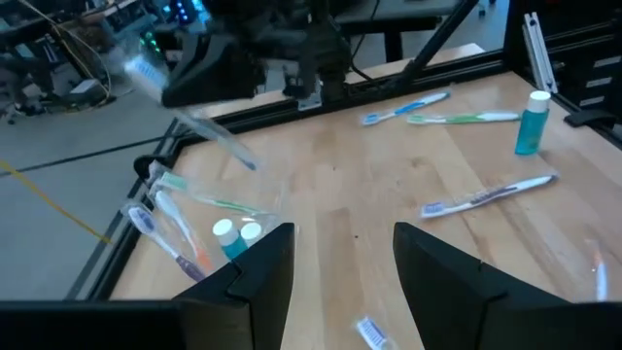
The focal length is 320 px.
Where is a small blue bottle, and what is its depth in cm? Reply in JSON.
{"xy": [536, 112], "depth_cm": 40.6}
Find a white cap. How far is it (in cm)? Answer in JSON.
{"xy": [224, 229], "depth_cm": 33.9}
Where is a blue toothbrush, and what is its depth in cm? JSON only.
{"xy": [374, 118], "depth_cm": 60.5}
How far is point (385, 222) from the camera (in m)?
0.418
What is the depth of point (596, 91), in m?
0.644
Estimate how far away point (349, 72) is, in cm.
76.1
